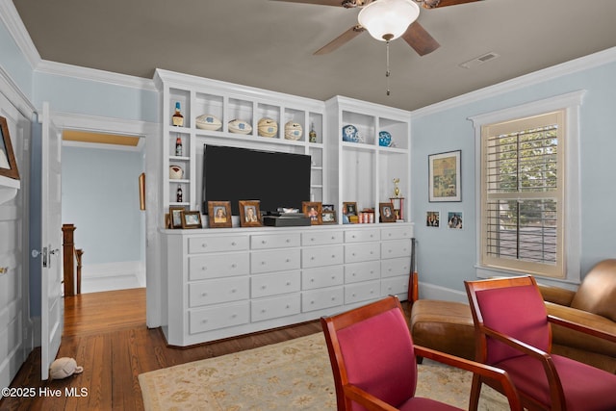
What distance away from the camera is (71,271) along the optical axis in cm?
510

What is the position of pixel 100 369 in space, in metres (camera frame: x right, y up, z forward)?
(-1.63, -1.29, 2.78)

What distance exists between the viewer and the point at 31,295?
3.22 metres

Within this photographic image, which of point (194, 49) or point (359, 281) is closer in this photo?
point (194, 49)

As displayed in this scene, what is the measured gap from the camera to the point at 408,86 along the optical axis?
153 inches

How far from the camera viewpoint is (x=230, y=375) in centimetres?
268

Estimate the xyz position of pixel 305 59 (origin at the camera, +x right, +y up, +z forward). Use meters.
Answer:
(-0.02, 1.30, 3.15)

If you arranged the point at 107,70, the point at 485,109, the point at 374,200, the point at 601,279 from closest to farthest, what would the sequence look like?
the point at 601,279
the point at 107,70
the point at 485,109
the point at 374,200

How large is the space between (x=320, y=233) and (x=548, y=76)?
277 centimetres

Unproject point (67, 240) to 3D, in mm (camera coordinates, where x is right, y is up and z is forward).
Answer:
(-3552, -512, 5234)

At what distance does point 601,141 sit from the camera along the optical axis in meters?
3.15

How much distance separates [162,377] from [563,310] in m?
2.99

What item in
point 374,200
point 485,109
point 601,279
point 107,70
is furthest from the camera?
point 374,200

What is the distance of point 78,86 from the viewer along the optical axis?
3.38 meters

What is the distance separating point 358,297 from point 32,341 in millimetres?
3285

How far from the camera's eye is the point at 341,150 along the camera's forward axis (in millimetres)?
4359

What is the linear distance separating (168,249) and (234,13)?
6.73 feet

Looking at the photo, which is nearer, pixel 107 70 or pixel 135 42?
pixel 135 42

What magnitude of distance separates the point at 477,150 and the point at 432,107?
2.98 feet

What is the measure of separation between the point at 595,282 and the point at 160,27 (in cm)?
386

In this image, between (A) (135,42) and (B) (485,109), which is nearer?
(A) (135,42)

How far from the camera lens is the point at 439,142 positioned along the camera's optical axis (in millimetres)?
4629

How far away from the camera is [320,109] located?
4.51 metres
